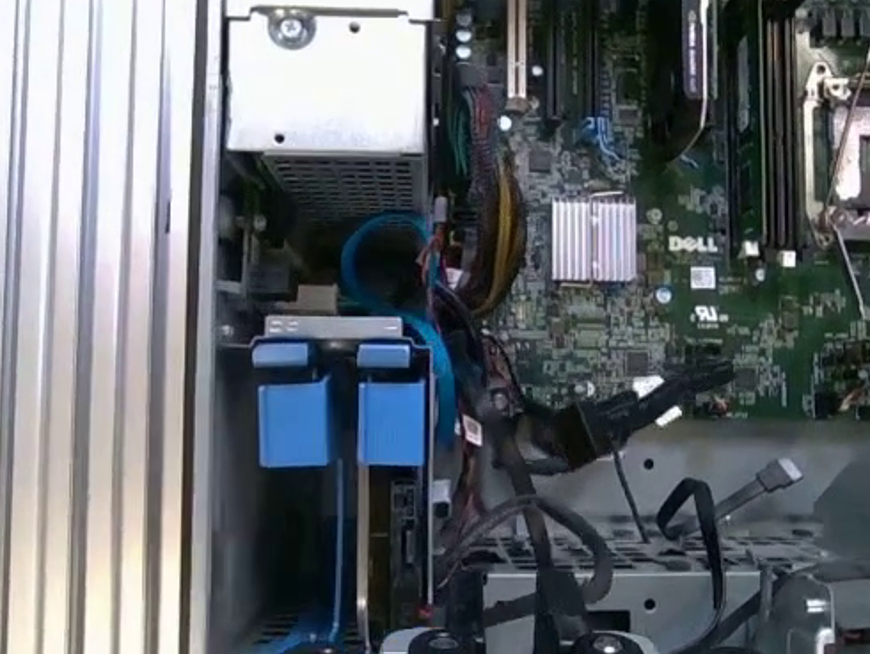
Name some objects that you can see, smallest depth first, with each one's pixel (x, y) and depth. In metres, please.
- blue plastic latch: [265, 354], 0.220 m
- blue plastic latch: [370, 356], 0.220 m
- blue plastic latch: [293, 420], 0.224 m
- blue plastic latch: [391, 430], 0.225 m
- black cable: [451, 306], 0.287 m
- blue cable: [350, 283], 0.291 m
- black cable connector: [586, 430], 0.352 m
- black cable: [542, 466], 0.355 m
- silver heat sink: [592, 240], 0.360 m

